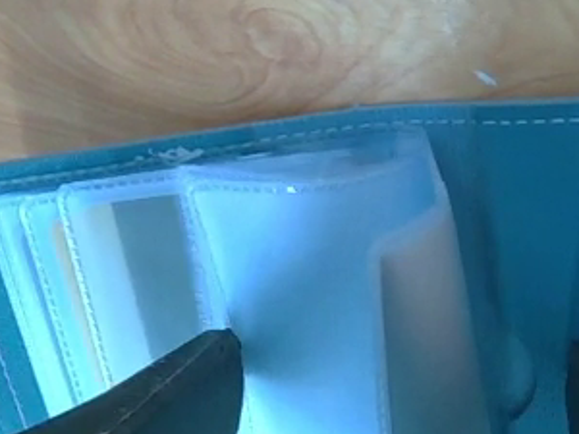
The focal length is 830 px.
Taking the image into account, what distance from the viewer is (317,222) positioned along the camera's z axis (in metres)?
0.129

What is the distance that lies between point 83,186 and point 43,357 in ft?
0.121

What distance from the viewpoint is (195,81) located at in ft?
0.546

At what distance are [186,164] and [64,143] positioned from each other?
0.053m

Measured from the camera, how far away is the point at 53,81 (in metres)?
0.182

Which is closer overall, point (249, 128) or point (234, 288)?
point (234, 288)

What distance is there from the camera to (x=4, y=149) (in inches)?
7.68

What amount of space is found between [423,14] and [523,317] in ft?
0.185

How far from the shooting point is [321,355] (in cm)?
13.7

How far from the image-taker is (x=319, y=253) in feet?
0.428

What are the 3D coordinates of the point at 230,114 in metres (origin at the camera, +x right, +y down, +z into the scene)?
(-0.010, -0.020, 0.166)

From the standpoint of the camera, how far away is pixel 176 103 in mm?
170

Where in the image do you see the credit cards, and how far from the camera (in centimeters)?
[149, 269], 14.9 centimeters

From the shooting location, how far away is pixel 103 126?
0.180 meters

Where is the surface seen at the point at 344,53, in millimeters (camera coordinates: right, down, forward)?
(10, -29, 150)

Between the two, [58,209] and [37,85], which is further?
[37,85]

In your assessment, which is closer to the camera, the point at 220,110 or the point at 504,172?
the point at 504,172

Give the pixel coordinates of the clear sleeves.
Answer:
(302,338)

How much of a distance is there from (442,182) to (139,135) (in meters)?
0.066
